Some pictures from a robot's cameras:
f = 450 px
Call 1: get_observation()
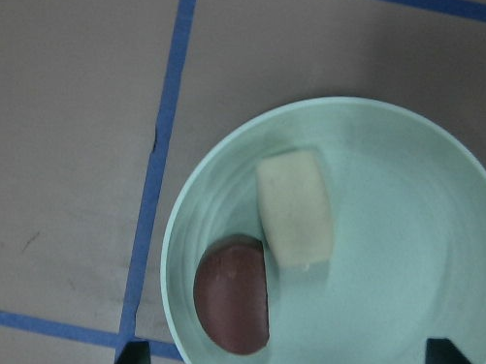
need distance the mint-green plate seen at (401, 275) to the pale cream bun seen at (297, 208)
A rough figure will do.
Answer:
3 in
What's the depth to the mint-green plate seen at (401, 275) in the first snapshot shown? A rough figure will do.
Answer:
11 in
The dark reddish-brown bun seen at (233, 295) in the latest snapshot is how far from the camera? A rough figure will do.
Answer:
9 in
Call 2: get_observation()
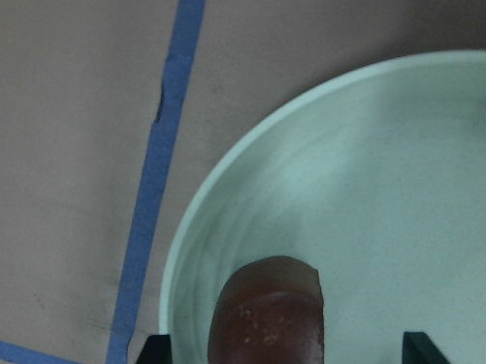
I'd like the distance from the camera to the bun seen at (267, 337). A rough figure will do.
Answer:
6 in
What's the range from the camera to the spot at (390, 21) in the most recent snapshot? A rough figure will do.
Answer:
6 in
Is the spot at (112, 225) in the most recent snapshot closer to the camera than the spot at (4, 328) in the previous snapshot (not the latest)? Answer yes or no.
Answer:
yes
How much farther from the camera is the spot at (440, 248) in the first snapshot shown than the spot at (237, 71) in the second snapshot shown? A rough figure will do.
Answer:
4 in
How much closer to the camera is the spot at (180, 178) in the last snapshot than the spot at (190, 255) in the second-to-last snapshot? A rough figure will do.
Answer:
4 in
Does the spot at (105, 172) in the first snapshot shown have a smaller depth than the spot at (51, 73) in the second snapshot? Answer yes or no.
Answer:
no
